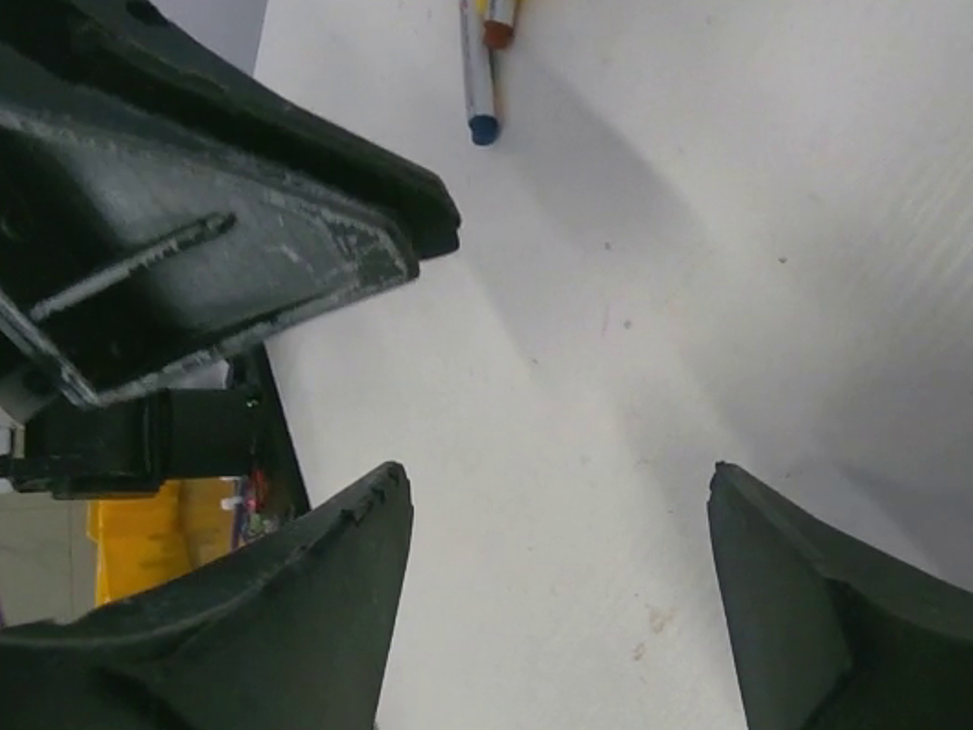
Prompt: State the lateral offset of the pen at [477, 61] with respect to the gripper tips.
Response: left: 0.032 m

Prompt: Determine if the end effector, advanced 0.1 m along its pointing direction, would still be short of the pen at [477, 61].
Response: yes

